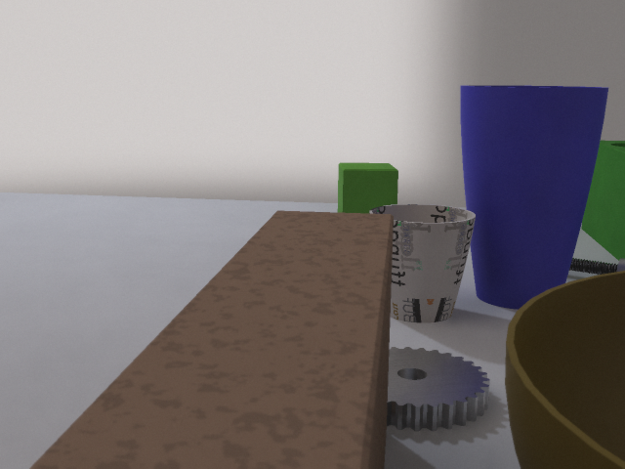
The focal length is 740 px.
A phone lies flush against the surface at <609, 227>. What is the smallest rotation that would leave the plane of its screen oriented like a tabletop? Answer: 90 degrees
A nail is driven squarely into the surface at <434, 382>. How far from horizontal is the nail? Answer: 90 degrees
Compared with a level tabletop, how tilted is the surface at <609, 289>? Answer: 88 degrees
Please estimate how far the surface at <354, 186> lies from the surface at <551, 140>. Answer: 24.6 cm
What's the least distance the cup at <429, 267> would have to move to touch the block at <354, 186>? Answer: 19.6 cm
